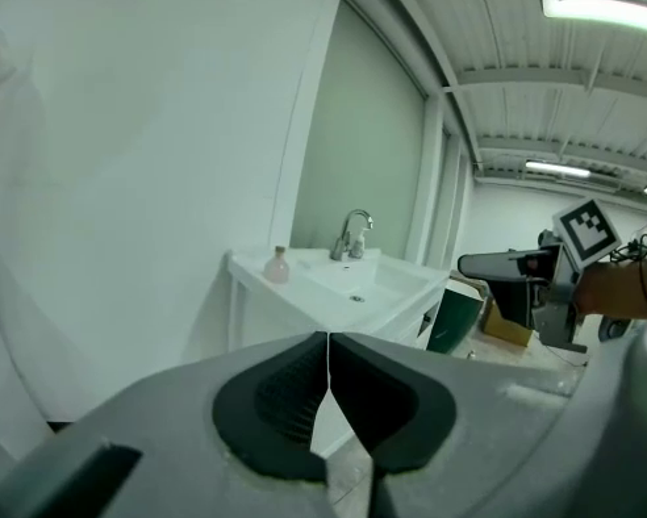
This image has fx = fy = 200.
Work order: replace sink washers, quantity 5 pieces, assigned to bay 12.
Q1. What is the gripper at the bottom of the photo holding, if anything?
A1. The gripper isn't holding anything.

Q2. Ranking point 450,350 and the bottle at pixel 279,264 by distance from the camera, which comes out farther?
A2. point 450,350

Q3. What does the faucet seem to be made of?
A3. The faucet seems to be made of shiny metal.

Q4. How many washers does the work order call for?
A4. The work order calls for 5 pieces.

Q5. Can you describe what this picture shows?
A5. A gripper with black fingers points toward a white sink with a curved faucet and a small pinkish bottle on it, while another gripper with a black-and-white square marker is visible on the right.

